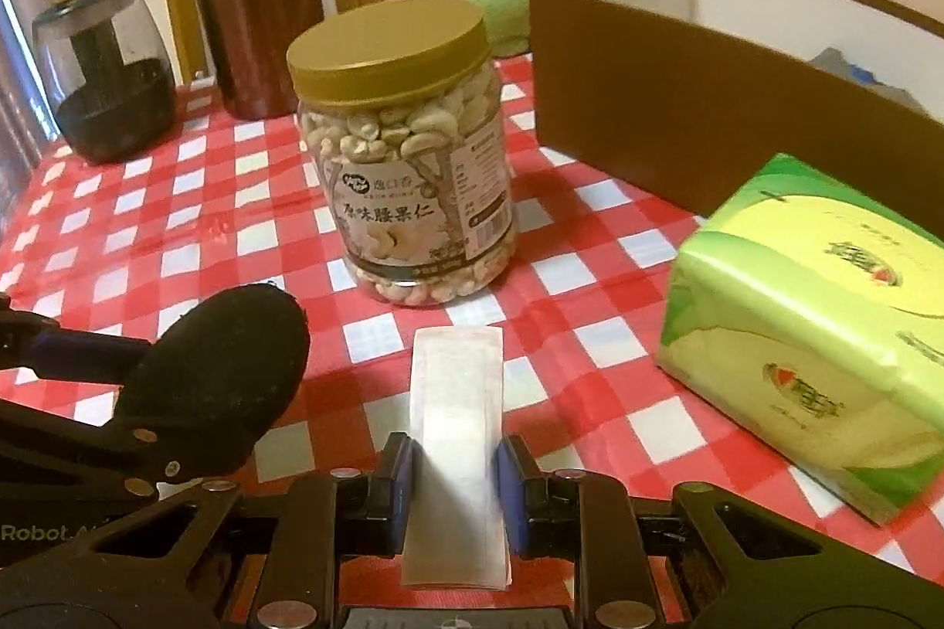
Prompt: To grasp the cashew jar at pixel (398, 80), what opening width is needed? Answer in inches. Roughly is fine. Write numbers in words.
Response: Three inches.

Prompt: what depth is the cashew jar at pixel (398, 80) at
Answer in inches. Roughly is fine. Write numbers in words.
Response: Nine inches.

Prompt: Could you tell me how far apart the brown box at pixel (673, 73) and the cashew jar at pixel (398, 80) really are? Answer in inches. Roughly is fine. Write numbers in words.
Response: Six inches.

